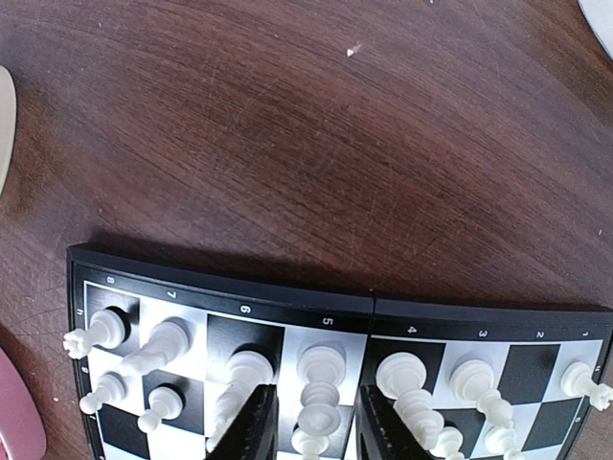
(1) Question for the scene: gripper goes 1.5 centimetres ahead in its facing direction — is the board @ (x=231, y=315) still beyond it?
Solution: Yes
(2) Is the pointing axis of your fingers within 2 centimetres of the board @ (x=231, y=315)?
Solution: No
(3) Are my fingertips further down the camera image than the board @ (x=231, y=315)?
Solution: Yes
